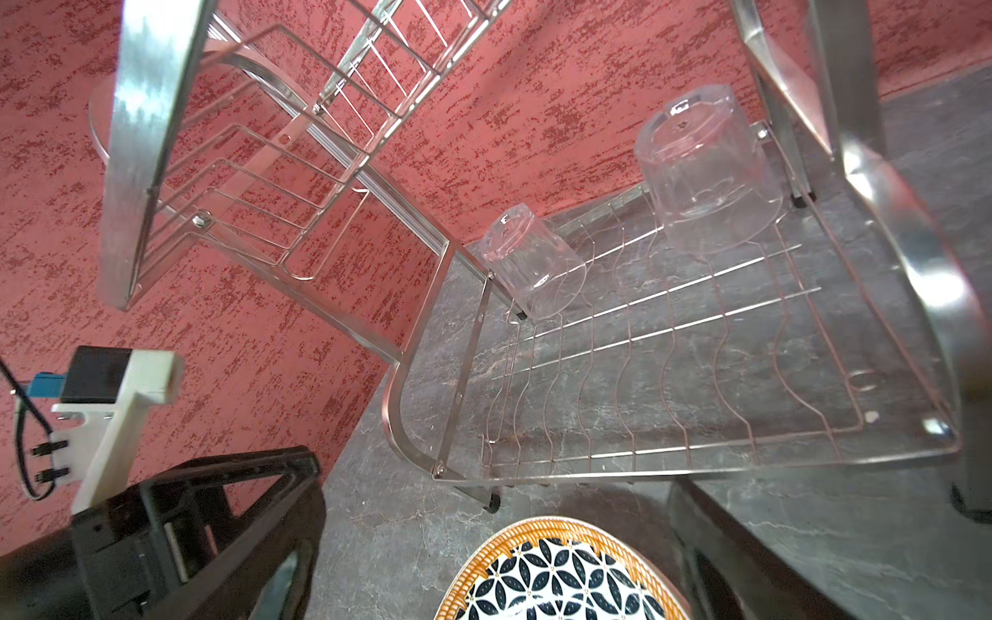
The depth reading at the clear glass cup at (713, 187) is 25.0 centimeters.
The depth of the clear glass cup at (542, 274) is 35.6 centimeters.
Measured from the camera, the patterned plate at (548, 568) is 25.0 centimeters away.
